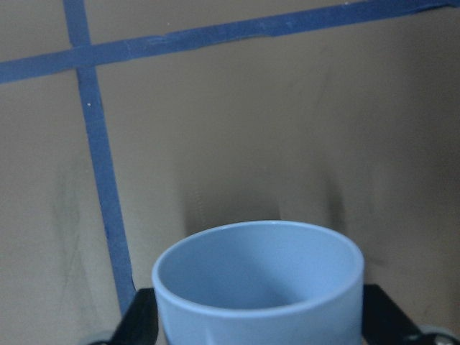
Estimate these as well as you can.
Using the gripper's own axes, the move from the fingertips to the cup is 0.2 centimeters right, 0.7 centimeters up and 0.3 centimeters back.
